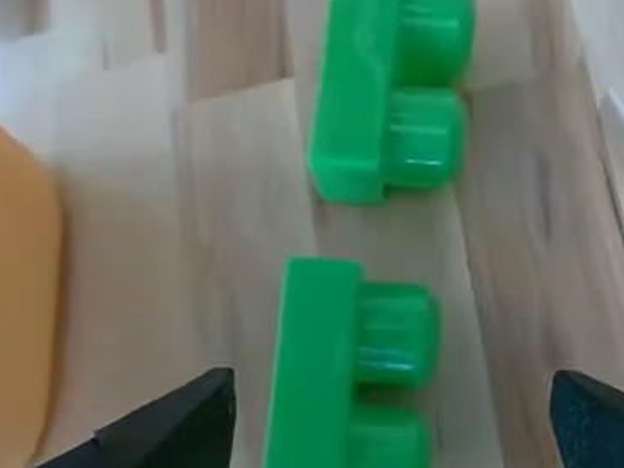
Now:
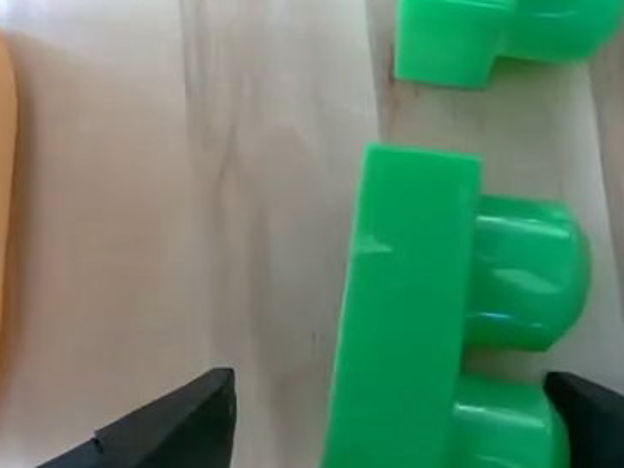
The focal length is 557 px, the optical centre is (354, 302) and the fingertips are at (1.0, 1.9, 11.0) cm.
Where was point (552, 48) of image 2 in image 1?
[421, 179]
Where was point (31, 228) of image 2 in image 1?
[72, 303]
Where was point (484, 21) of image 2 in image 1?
[361, 174]
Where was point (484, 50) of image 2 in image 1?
[370, 186]
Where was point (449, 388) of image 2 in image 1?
[345, 415]
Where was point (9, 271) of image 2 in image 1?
[58, 334]
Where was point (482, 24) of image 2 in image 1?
[360, 176]
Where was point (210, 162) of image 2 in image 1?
[197, 257]
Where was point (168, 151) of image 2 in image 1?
[167, 249]
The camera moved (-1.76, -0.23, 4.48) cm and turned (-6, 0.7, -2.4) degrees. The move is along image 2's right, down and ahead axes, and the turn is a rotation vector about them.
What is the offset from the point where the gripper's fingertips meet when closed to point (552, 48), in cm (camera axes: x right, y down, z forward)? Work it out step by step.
Match in image 1: (421, 179)
Lens distortion: small
Corrected for the turn = (421, 179) rotated by (6, -0.7, 2.4) degrees = (422, 119)
Shift in x = 422 - 552 = -130 px
Pixels from centre = 422 - 354 = 68 px
Depth = (focal length * move right - pixels from centre * move ahead) / shift = (557 * (-1.76) - 68 * 4.48) / (-130) = (-980.32 - 304.64) / (-130) = -1284.96 / (-130) = 9.9 cm
Right of the camera = (x - centre x) * depth / focal length = (552 - 354) * 9.9 / 557 = 3.5 cm
Down from the camera = (y - centre y) * depth / focal length = (48 - 302) * 9.9 / 557 = -4.5 cm
Offset = (right, down, depth) - fingertips = (3.5, -4.5, 9.9) - (1.0, 1.9, 11.0) = (2.5, -6.4, -1.1) cm
Between the fingers? no
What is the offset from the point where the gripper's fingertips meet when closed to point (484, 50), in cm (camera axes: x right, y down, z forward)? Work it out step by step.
Match in image 1: (370, 186)
Lens distortion: small
Corrected for the turn = (370, 186) rotated by (6, -0.7, 2.4) degrees = (370, 124)
Shift in x = 370 - 484 = -114 px
Pixels from centre = 370 - 354 = 16 px
Depth = (focal length * move right - pixels from centre * move ahead) / shift = (557 * (-1.76) - 16 * 4.48) / (-114) = (-980.32 - 71.68) / (-114) = -1052 / (-114) = 9.2 cm
Right of the camera = (x - centre x) * depth / focal length = (484 - 354) * 9.2 / 557 = 2.1 cm
Down from the camera = (y - centre y) * depth / focal length = (50 - 302) * 9.2 / 557 = -4.2 cm
Offset = (right, down, depth) - fingertips = (2.1, -4.2, 9.2) - (1.0, 1.9, 11.0) = (1.1, -6.1, -1.8) cm
Between the fingers? no
